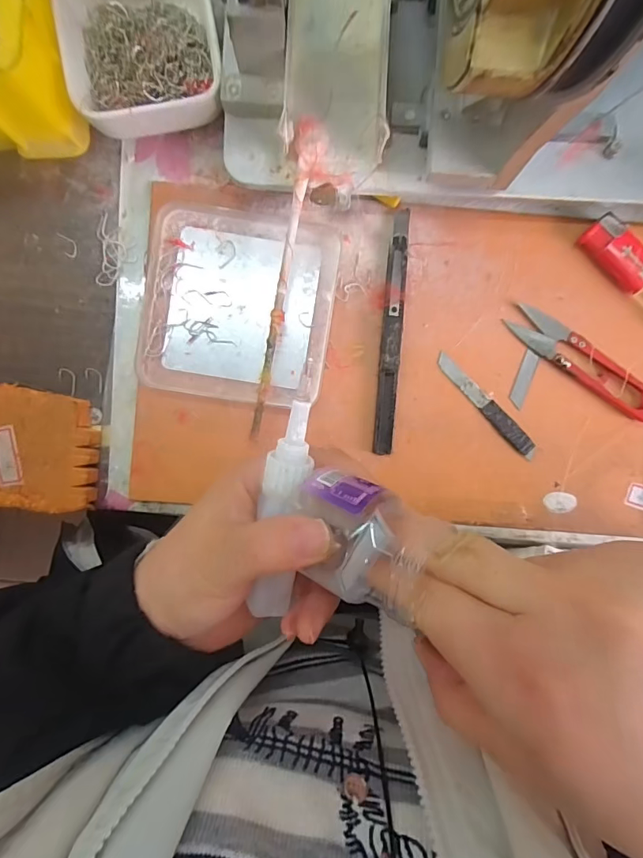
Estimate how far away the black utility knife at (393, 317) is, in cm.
25.8
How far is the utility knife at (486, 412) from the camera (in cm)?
26.2
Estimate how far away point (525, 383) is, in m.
0.261
